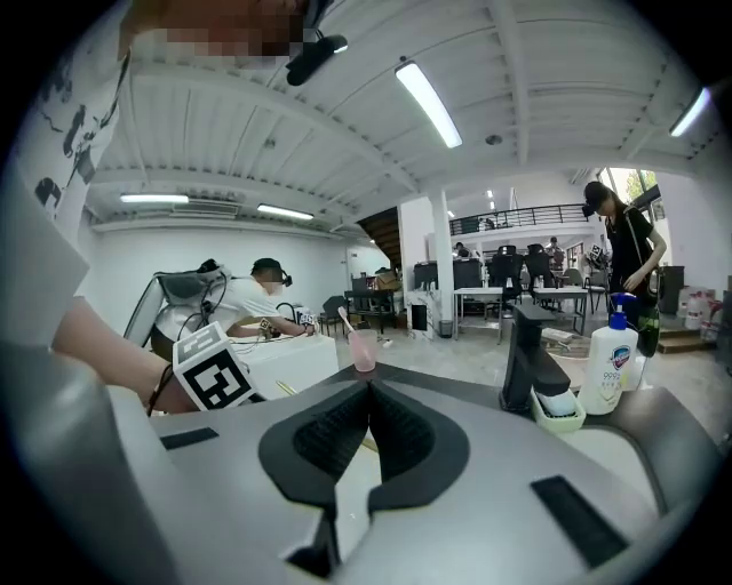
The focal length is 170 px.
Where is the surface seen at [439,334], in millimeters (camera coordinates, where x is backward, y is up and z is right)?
(-3072, -753, 1329)

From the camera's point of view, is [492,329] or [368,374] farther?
[492,329]

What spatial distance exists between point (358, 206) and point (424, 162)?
2.134m

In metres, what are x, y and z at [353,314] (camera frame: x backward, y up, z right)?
(-4.846, -0.584, -0.422)

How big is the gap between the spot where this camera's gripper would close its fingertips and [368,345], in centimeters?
35.1

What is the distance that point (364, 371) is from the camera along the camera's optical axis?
452 millimetres

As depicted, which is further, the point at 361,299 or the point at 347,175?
the point at 361,299

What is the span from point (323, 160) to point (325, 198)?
1.369 metres

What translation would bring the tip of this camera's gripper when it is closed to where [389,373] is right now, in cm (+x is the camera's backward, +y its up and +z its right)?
(-32.9, -15.7, 6.2)

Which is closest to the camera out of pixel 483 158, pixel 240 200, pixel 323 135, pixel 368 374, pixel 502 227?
pixel 368 374

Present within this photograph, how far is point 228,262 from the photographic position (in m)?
3.563

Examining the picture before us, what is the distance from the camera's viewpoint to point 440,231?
3101 mm

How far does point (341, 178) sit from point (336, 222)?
1.837 metres

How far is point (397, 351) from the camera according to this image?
267.7 centimetres

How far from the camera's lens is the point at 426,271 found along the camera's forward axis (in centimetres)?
358.7

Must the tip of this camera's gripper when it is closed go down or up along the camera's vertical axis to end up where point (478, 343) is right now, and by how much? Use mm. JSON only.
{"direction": "down", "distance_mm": 761}

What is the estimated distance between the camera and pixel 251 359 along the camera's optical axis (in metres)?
1.105

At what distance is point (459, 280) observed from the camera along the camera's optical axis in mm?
3243

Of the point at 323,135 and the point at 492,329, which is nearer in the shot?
the point at 323,135

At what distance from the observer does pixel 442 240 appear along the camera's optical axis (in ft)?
10.189

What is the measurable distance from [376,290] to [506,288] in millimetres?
2654

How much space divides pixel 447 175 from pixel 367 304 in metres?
3.480

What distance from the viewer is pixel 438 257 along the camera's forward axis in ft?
10.419

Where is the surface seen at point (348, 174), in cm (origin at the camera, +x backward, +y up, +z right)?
(-288.1, 227.6, -39.1)

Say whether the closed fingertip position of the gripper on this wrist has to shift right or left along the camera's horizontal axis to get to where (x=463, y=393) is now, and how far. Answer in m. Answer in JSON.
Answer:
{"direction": "right", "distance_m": 0.210}

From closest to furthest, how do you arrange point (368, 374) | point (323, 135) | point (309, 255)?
point (368, 374) < point (323, 135) < point (309, 255)

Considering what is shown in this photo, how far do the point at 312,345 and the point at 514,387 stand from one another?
4.547 feet
